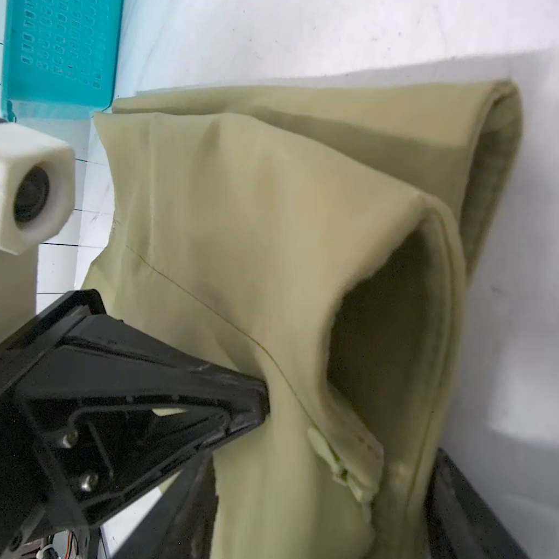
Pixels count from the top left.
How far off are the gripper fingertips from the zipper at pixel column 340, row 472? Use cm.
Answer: ~0.5 cm
